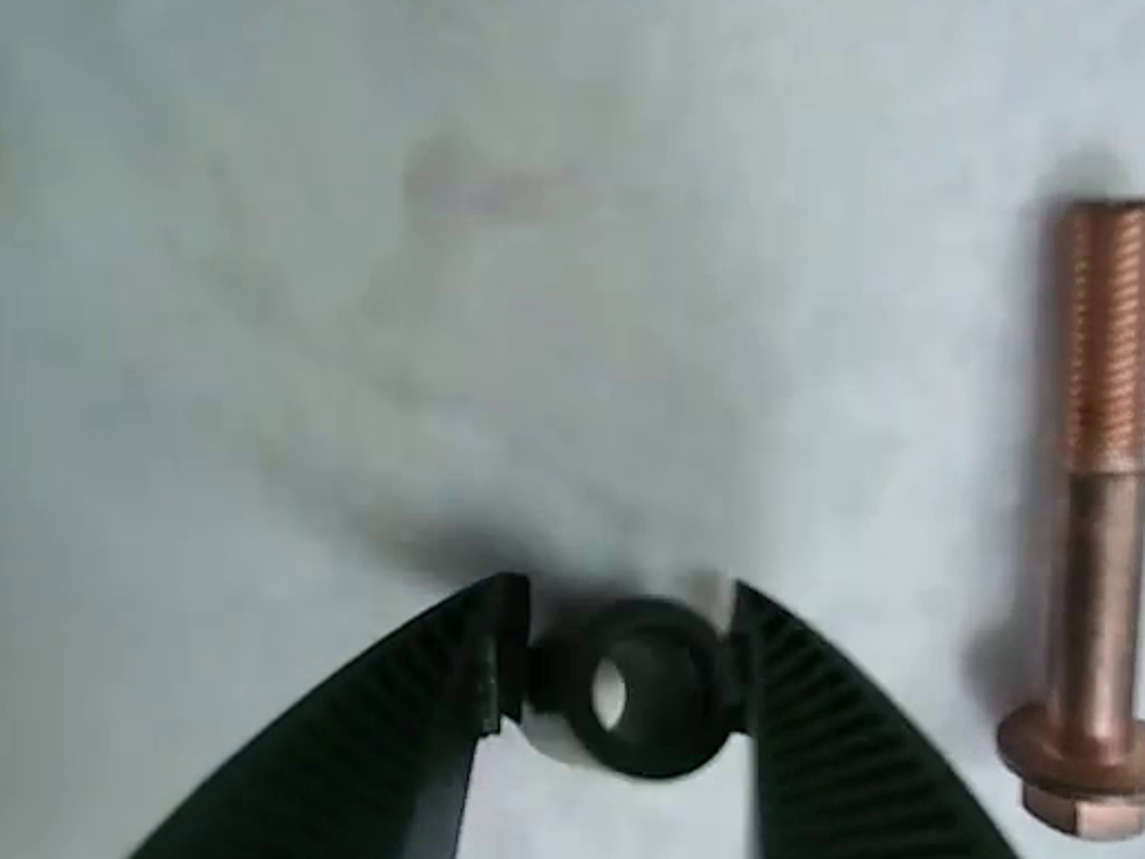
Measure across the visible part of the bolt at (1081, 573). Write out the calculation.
Physical size ≈ 7.2 cm
Edge pixels: (1064, 210), (1094, 839)
Size in the image = √((1094 − 1064)² + (839 − 210)²) = 630 px
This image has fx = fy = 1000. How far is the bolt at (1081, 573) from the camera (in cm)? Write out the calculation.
Depth = focal length × physical size / size in the image = 1000 × 7.2 / 630 = 11.4 cm
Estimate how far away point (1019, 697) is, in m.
0.130
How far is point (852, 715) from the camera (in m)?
0.105
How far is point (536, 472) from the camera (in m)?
0.122
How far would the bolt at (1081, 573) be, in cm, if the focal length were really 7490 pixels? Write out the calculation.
Depth = focal length × physical size / size in the image = 7490 × 7.2 / 630 = 85.6 cm
